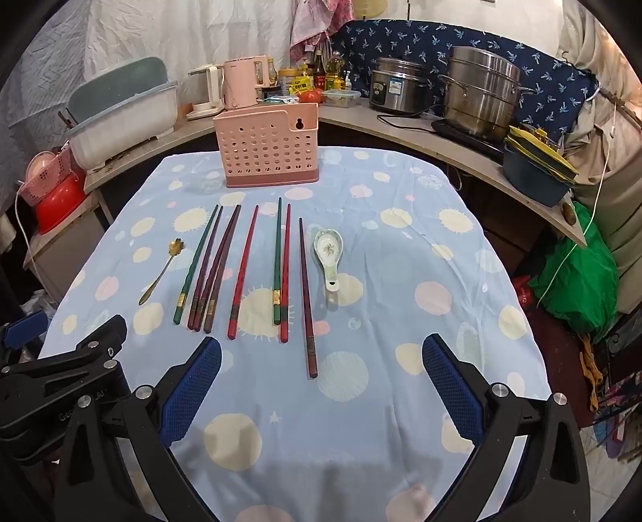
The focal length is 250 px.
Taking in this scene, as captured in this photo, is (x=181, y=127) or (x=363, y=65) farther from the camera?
(x=363, y=65)

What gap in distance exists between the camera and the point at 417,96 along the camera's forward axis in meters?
0.803

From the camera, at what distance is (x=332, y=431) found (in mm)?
173

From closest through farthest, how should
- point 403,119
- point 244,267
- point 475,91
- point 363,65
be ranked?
point 244,267, point 475,91, point 403,119, point 363,65

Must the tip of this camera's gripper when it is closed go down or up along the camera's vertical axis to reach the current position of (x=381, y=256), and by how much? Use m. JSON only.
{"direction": "up", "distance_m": 0.054}

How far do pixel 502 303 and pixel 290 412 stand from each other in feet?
0.904

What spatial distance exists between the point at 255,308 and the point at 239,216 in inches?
7.25

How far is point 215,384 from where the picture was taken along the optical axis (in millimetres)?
198

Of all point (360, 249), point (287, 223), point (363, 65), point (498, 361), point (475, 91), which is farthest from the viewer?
point (363, 65)

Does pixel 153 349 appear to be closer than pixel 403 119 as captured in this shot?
Yes

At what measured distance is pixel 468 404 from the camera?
6.4 cm

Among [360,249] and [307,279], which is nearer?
[307,279]

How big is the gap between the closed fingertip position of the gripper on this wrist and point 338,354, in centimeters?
10.6

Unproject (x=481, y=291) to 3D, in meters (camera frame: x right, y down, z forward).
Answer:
(0.201, 0.027, 0.268)

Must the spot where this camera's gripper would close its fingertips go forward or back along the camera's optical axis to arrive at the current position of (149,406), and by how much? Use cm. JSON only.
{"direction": "back", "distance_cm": 7.3}

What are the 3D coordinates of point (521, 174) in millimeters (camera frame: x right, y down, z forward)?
(503, -242, 447)

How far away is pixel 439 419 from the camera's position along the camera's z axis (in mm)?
173

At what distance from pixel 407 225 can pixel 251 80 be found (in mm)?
920

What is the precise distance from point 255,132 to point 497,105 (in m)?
0.745

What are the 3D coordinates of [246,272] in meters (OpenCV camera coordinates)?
(-0.093, 0.003, 0.296)

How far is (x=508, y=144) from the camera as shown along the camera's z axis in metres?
0.456

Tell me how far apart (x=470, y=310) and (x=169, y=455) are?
11.80 inches

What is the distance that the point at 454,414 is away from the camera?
73 millimetres

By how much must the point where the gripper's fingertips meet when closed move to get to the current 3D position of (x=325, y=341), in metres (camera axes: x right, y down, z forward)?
(0.001, 0.033, 0.106)

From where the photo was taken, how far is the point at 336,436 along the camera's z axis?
170mm

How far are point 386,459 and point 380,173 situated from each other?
0.482 metres

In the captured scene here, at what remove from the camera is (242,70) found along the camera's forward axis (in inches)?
28.21
